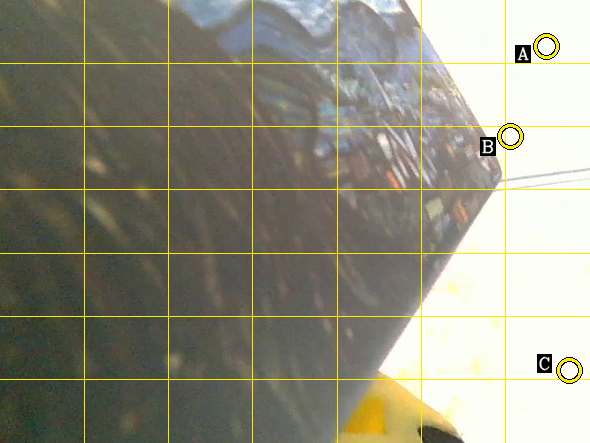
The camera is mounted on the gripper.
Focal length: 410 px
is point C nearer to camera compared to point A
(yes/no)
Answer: No.
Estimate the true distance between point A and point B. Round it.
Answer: 19 centimeters.
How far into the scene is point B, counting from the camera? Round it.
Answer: 74 centimeters.
